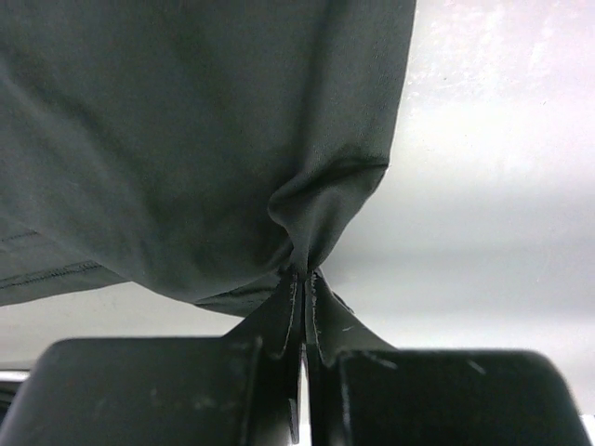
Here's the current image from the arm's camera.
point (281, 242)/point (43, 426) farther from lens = Point (281, 242)
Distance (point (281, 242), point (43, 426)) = 5.1 inches
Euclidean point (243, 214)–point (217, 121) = 1.6 inches
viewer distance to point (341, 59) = 4.1 inches
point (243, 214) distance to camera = 5.8 inches
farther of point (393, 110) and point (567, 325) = Point (567, 325)
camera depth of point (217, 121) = 4.7 inches
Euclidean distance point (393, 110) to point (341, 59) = 1.0 inches
